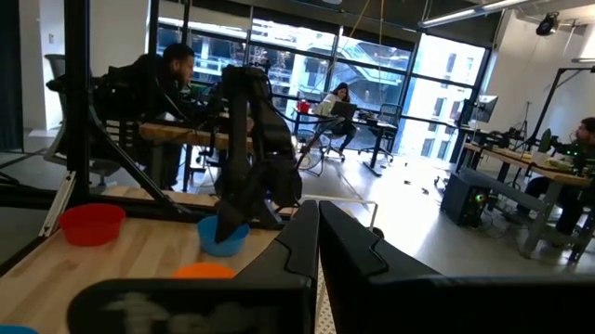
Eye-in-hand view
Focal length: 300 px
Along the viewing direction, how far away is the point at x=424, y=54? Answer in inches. ~188.4 inches
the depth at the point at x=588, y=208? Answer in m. ~3.082 metres
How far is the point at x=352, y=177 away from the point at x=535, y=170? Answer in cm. ~213.6 centimetres
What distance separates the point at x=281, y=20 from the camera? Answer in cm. ~448.5 centimetres
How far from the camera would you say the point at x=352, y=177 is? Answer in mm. ~4355 millimetres
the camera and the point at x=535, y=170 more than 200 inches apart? No
